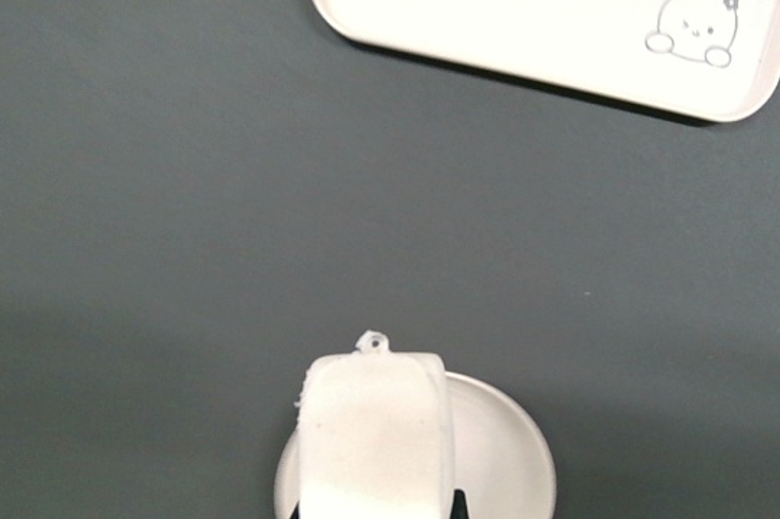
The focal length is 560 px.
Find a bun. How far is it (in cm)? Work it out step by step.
Pixel: (375, 480)
Endpoints: (298, 480), (451, 477)
Size in pixels = √((451 − 298)² + (480 − 477)²) = 153 px
True size ≈ 3.9 cm
Depth = focal length × true size ÷ size in pixels = 560 × 3.9 ÷ 153 = 14.3 cm
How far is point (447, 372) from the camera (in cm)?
38.6
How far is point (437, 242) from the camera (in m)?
0.388
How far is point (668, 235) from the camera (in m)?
0.392
